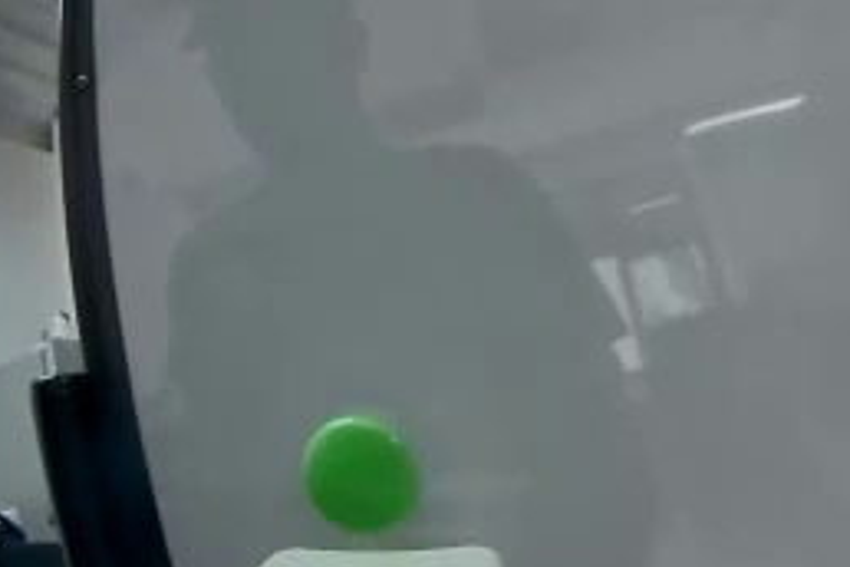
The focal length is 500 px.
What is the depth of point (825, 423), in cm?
9.8
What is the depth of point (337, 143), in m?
0.14
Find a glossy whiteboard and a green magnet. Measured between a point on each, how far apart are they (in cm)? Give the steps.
Glossy whiteboard: pixel (749, 117), depth ≈ 10.6 cm
Green magnet: pixel (360, 469), depth ≈ 13.2 cm
Difference across the image ≈ 13.8 cm
Depth difference = 13.2 - 10.6 = 2.6 cm
Total distance = sqrt(difference across the image^2 + depth difference^2) = sqrt(13.8^2 + 2.6^2) = 14.0 cm
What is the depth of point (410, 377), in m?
0.13
